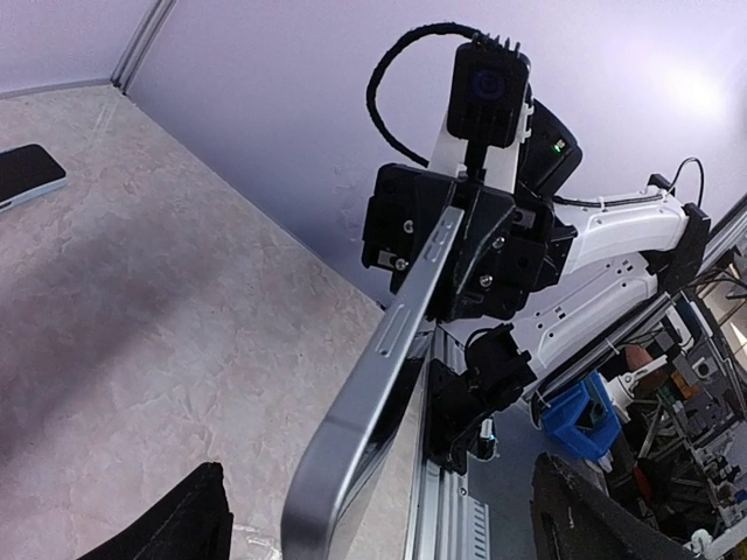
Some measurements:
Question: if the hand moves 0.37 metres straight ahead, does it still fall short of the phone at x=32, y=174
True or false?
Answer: false

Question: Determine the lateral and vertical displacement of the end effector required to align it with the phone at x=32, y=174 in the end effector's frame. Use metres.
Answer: left 0.356 metres, then up 0.048 metres

